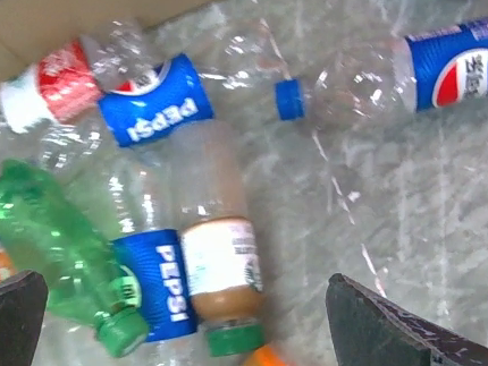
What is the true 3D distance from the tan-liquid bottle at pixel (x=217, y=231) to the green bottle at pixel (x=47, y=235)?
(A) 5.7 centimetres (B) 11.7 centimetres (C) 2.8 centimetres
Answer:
B
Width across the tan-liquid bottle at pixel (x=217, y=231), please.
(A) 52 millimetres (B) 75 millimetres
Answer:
A
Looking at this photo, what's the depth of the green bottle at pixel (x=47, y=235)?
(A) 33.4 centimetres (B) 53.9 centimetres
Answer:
A
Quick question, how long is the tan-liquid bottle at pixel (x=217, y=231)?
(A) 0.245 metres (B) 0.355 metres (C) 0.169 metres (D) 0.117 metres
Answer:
C
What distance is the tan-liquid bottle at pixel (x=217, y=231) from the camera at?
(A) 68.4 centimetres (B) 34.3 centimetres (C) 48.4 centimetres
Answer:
B
